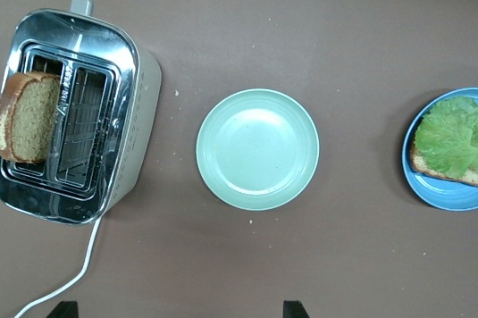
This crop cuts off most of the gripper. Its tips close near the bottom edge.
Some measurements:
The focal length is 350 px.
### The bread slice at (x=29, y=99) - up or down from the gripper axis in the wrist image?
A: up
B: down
A

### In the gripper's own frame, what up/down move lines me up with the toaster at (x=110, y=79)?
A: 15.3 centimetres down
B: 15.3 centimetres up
B

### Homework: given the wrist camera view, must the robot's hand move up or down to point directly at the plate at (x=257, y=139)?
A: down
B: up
B

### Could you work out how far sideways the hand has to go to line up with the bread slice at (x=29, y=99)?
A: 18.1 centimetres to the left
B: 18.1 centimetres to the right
A

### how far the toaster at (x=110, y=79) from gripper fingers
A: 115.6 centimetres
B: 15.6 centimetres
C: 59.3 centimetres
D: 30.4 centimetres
D

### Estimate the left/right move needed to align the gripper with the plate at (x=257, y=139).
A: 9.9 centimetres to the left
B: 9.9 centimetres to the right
B

